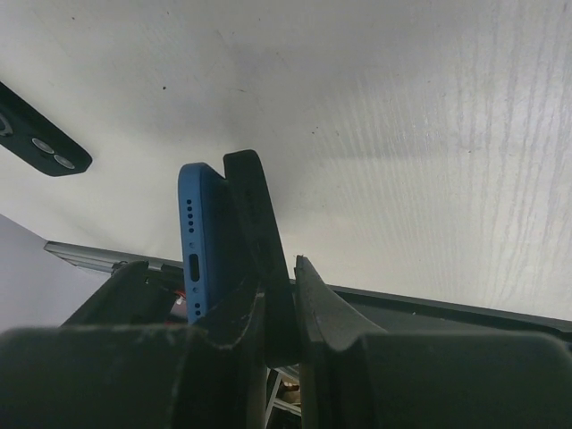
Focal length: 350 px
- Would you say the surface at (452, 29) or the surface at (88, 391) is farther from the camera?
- The surface at (452, 29)
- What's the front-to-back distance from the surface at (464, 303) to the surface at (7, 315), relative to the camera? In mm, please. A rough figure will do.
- 353mm
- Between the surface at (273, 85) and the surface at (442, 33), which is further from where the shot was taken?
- The surface at (273, 85)
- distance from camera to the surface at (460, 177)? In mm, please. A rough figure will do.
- 163mm
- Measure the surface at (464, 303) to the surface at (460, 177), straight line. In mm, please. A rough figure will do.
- 158mm
